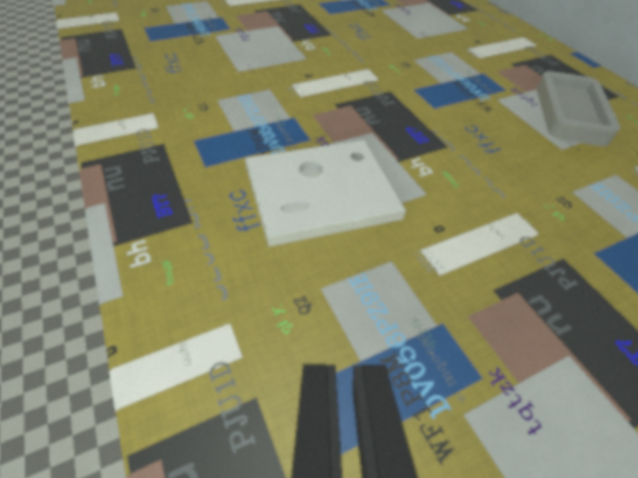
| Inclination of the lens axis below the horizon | 51 degrees |
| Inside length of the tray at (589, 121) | 7.9 cm |
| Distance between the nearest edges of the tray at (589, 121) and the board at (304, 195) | 17.8 cm |
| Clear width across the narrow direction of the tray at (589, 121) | 4.0 cm |
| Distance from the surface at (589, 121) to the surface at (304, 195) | 28.9 cm |
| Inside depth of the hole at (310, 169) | 0.8 cm |
